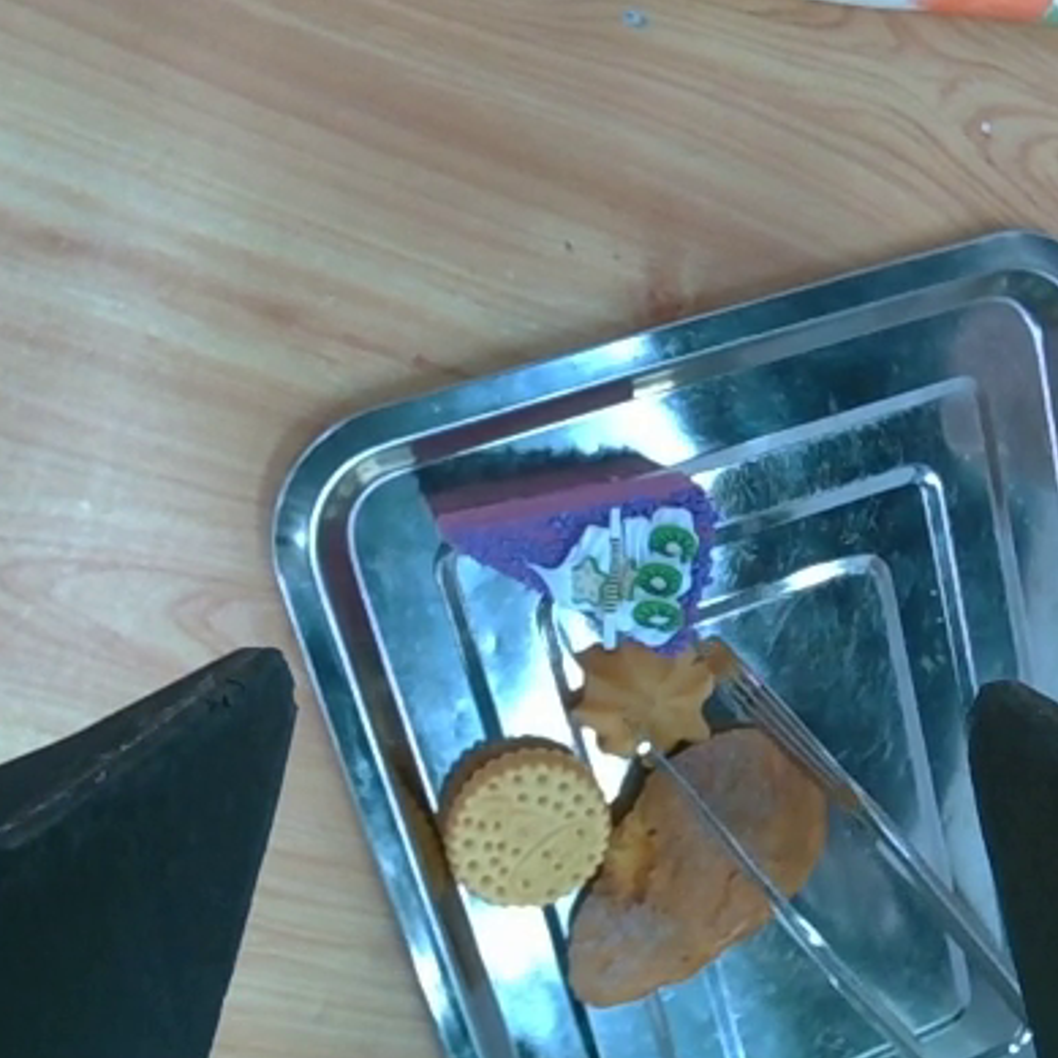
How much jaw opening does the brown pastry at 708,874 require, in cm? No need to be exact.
Approximately 6 centimeters.
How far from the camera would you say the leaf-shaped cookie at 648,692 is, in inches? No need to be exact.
Approximately 14 inches.
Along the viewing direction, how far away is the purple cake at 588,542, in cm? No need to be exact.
Approximately 30 centimeters.
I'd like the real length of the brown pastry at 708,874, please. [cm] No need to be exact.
Approximately 10 centimeters.
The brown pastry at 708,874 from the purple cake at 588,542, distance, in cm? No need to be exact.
Approximately 11 centimeters.
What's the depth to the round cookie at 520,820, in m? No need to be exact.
Approximately 0.34 meters.
